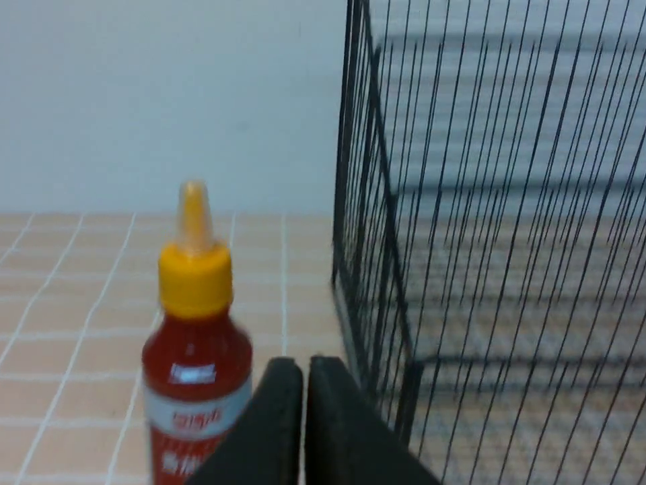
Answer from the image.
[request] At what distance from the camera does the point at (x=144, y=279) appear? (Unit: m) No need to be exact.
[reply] About 0.50m from the camera.
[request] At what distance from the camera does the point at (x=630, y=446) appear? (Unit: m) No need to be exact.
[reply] About 0.38m from the camera.
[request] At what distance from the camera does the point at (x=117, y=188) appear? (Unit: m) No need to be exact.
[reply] About 0.58m from the camera.
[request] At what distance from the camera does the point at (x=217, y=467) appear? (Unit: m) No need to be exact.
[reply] About 0.08m from the camera.
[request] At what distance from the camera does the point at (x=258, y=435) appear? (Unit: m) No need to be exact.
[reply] About 0.08m from the camera.
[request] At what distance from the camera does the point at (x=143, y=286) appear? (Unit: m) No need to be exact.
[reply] About 0.49m from the camera.
